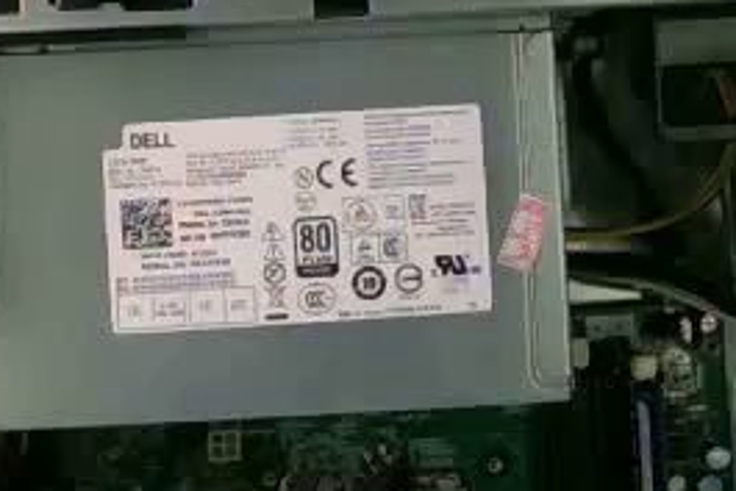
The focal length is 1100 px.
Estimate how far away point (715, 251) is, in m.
0.369
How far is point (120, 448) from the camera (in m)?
0.358
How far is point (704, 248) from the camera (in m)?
0.370
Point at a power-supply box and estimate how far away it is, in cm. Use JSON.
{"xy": [262, 217], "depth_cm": 22.2}
